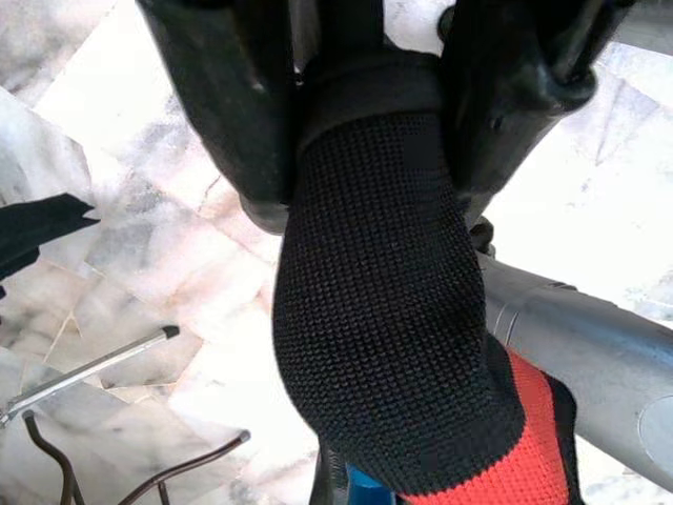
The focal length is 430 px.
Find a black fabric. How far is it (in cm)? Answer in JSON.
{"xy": [384, 351], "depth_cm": 5.9}
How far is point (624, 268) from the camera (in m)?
0.762
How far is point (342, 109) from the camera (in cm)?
6.5
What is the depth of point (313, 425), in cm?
6.2
